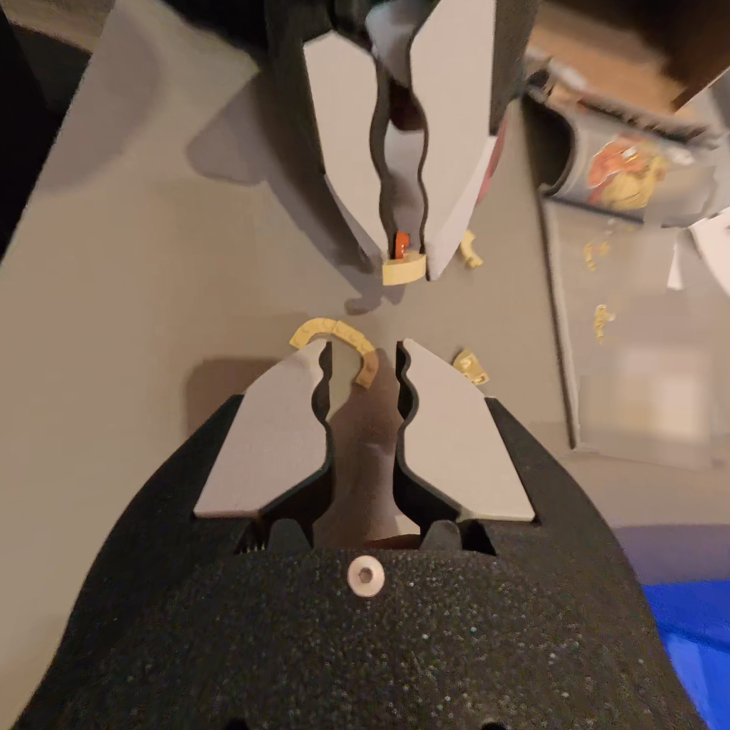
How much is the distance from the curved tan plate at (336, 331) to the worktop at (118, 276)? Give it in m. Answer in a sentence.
The segment joining the curved tan plate at (336, 331) and the worktop at (118, 276) has a length of 0.109m.

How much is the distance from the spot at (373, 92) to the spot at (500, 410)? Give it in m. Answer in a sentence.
The segment joining the spot at (373, 92) and the spot at (500, 410) has a length of 0.120m.

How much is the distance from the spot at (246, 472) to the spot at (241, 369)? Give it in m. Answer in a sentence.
The segment joining the spot at (246, 472) and the spot at (241, 369) has a length of 0.091m.

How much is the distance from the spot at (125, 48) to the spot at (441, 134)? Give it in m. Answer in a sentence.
The segment joining the spot at (125, 48) and the spot at (441, 134) has a length of 0.219m.

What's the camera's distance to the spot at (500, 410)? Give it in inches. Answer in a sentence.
In camera coordinates, the spot at (500, 410) has a depth of 3.5in.

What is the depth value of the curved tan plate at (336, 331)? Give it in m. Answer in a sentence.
Looking through the camera, the curved tan plate at (336, 331) is about 0.164m away.

